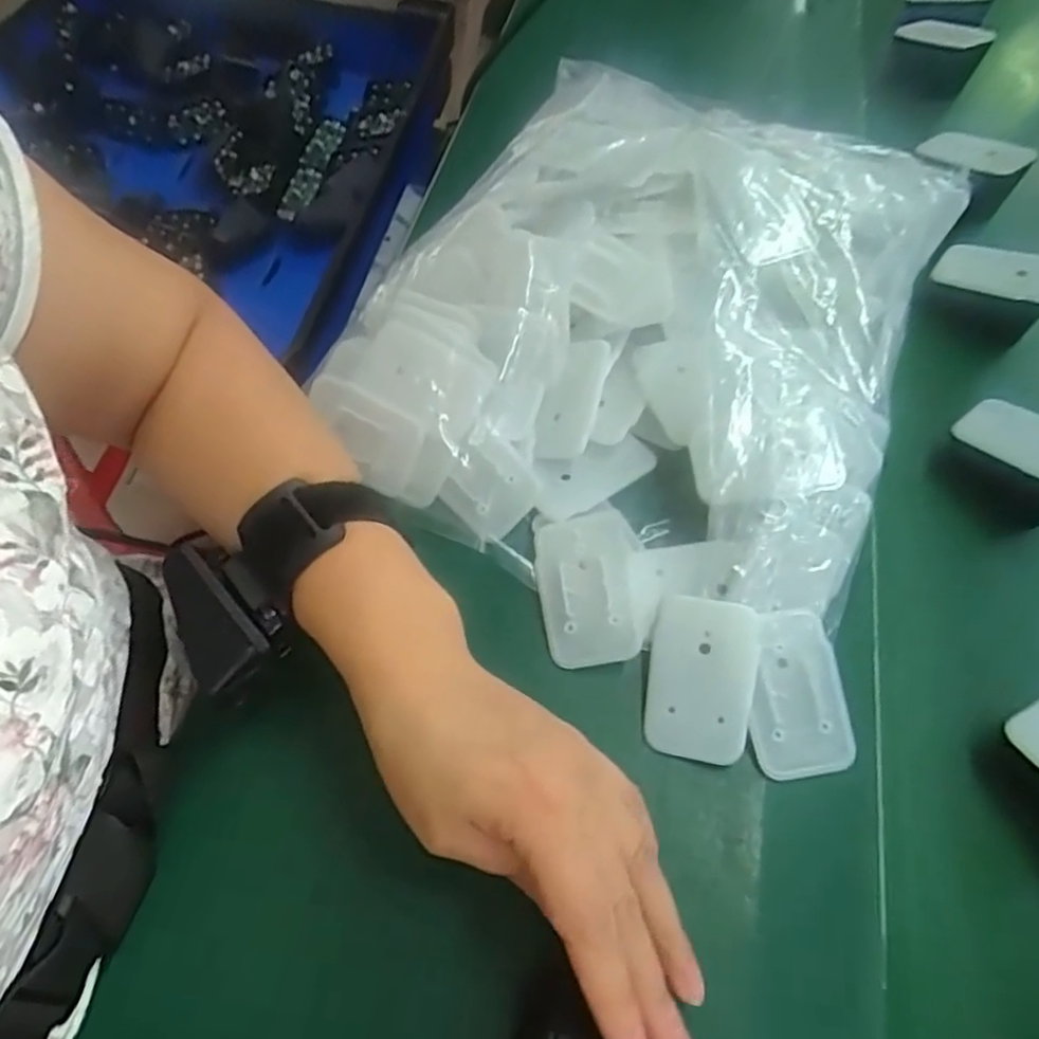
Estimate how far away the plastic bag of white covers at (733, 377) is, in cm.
37.3
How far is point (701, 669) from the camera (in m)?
0.307
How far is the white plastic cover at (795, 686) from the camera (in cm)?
30.5
